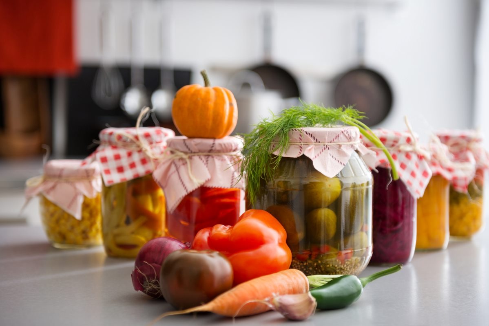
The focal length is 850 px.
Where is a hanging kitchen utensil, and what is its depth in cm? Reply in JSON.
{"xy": [365, 86], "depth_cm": 280.0}
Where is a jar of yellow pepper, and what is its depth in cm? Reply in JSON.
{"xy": [130, 187], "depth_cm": 111.8}
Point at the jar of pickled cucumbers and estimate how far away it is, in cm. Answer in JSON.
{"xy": [321, 200], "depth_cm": 94.3}
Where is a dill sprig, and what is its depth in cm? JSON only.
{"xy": [280, 138], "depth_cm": 96.1}
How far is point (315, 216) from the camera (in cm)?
94.3
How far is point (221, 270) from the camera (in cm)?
85.2
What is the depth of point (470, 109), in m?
2.96
